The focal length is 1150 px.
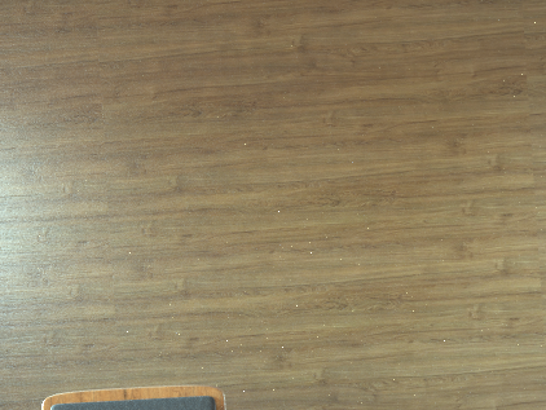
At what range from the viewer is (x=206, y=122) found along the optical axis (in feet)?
26.1

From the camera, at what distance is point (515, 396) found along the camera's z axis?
7.75 meters

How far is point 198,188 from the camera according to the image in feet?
26.1

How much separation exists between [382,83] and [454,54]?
53 cm

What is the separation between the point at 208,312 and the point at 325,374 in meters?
0.91

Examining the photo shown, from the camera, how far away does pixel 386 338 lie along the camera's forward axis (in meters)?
7.83

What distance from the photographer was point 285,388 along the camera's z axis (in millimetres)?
7871

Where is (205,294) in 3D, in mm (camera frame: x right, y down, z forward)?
(-465, 617, 7927)

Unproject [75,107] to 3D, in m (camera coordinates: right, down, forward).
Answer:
(-1.36, -0.67, 8.03)

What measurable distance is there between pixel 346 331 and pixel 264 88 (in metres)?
1.77

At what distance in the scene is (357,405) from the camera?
7.83m

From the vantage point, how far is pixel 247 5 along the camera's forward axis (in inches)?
314

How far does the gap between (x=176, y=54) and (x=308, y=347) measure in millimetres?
2214

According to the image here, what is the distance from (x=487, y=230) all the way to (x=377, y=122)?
3.49 ft

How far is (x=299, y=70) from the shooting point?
792 centimetres

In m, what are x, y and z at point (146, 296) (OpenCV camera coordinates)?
(-0.87, 0.64, 7.96)

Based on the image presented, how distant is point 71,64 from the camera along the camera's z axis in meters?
8.04

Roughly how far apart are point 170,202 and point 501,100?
2.39 metres
